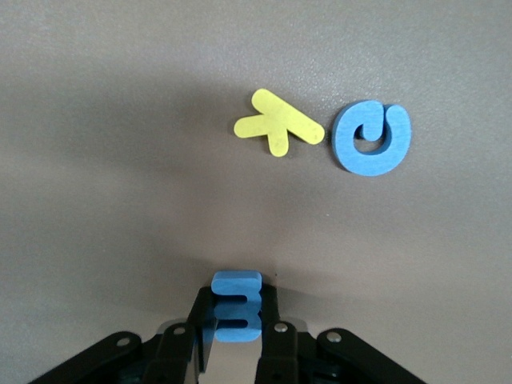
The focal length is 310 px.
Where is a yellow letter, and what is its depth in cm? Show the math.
Location: (278, 123)
Endpoints: (268, 147), (293, 107)
Size in pixels = √((293 − 268)² + (147 − 107)²) = 47 px
Real size ≈ 1.9 cm
Distance = focal length × real size / size in pixels = 310 × 1.9 / 47 = 12.5 cm
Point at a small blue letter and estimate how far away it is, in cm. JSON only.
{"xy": [237, 306], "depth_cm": 14.8}
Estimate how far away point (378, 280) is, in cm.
15.2
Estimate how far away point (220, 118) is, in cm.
13.3
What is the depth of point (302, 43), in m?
0.124
